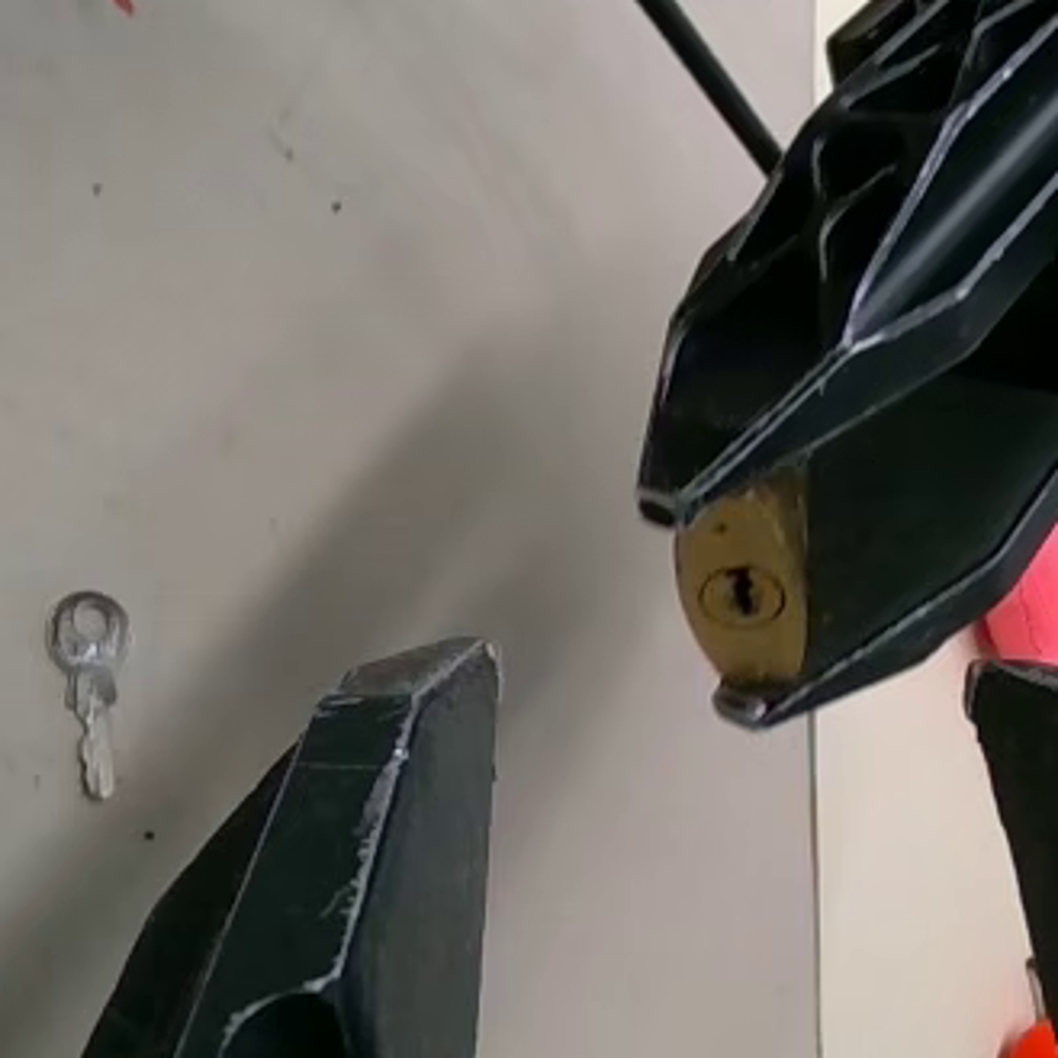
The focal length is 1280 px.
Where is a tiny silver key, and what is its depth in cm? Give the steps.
Location: (91, 686)
Edges: (88, 593), (88, 799)
Size in pixels = 799 - 593 = 206 px
Physical size: about 2.4 cm
Distance from the camera = focal length * physical size / size in pixels = 1280 * 2.4 / 206 = 14.9 cm
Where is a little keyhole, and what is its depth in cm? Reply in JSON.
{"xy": [744, 596], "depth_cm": 10.9}
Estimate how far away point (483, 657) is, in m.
0.099
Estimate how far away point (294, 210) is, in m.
0.199
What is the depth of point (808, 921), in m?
0.296
